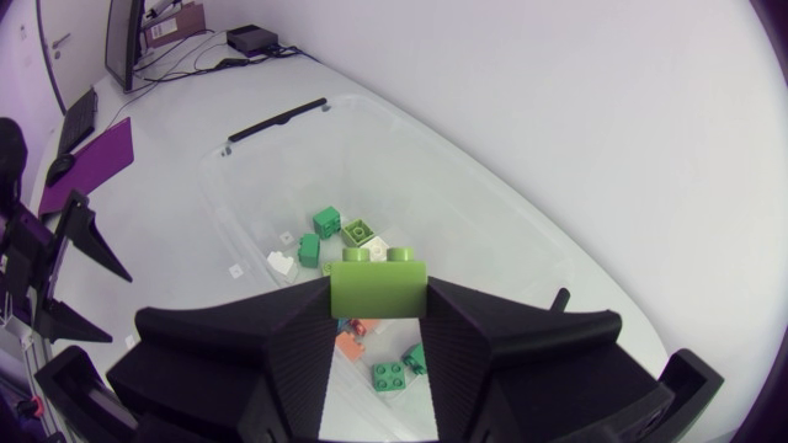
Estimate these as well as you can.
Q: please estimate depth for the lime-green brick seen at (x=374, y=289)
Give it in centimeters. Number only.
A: 9.1
